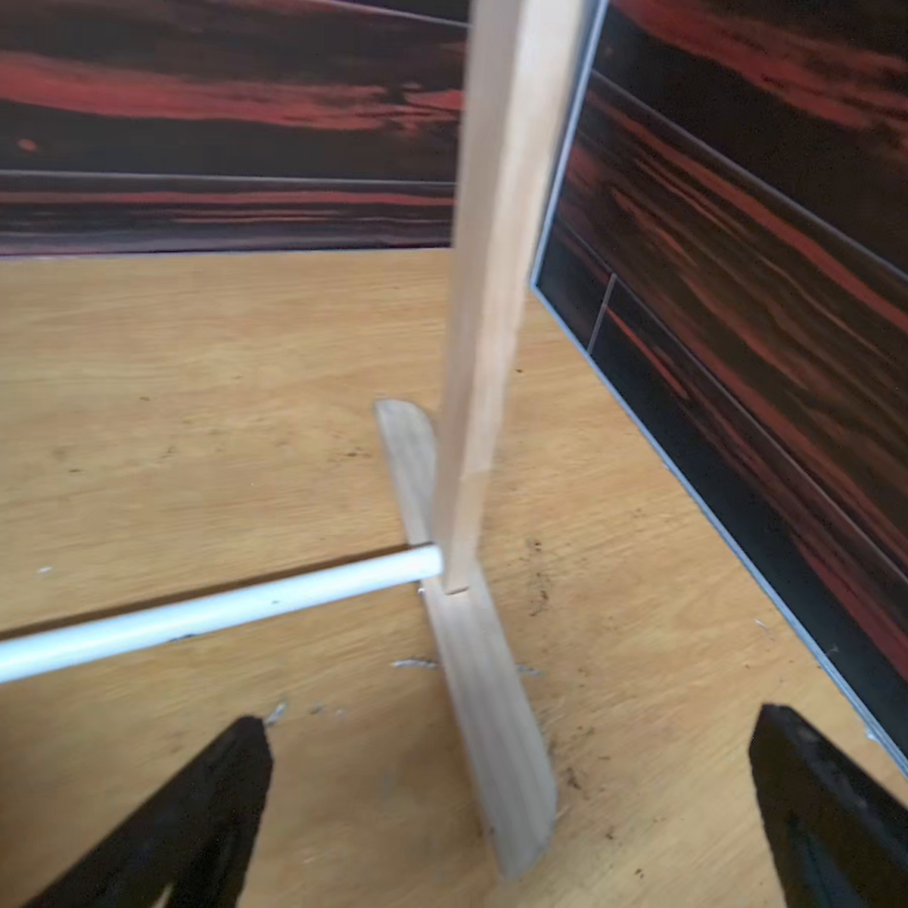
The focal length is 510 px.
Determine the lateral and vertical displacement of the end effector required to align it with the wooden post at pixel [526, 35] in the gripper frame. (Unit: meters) 0.004 right / 0.112 up
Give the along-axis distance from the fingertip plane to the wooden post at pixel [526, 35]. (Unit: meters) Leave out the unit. 0.062
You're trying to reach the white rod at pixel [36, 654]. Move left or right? left
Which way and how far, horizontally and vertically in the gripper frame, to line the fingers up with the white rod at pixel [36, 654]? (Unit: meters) 0.164 left / 0.050 down
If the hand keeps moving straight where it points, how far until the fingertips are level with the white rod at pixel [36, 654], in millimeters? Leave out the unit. 65
